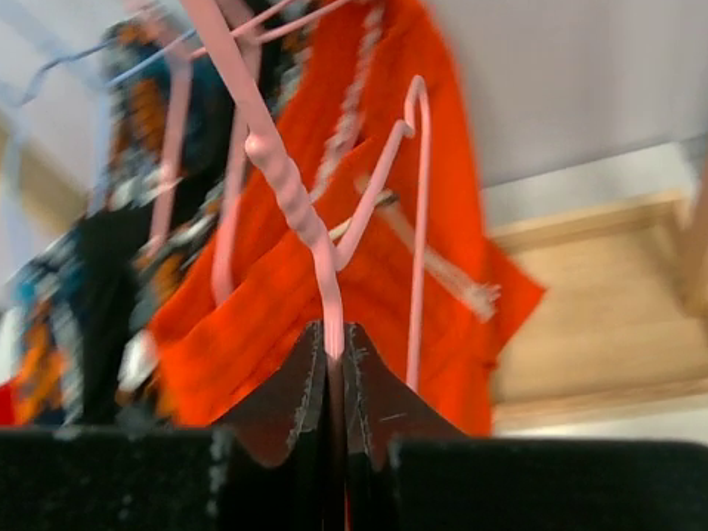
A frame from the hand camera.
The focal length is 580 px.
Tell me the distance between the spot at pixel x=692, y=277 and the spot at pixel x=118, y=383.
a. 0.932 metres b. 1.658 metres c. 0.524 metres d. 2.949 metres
c
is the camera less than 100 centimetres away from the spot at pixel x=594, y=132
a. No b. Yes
b
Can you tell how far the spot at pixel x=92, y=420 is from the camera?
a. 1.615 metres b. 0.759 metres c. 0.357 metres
c
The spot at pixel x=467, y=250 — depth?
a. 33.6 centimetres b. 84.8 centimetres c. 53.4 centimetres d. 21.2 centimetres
c
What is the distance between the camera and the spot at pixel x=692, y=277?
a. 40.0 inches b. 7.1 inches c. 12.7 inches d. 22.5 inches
d
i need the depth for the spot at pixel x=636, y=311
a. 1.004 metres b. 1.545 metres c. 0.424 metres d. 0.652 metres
d
